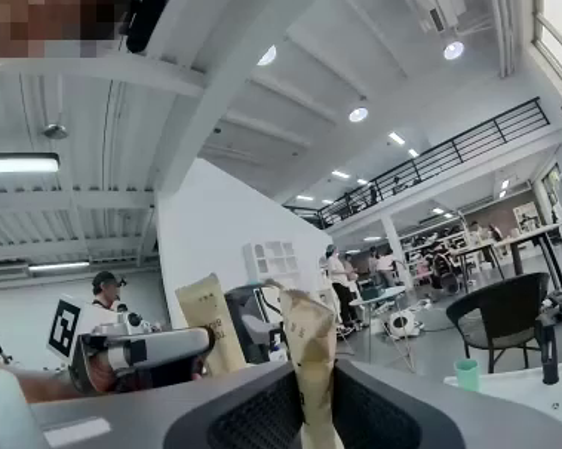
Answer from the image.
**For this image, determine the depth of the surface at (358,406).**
6.7 cm

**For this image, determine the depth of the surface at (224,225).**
356.8 cm

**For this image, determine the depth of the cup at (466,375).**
36.5 cm

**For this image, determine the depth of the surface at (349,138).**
609.7 cm

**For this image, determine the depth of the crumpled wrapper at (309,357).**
8.9 cm

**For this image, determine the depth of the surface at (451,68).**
405.5 cm

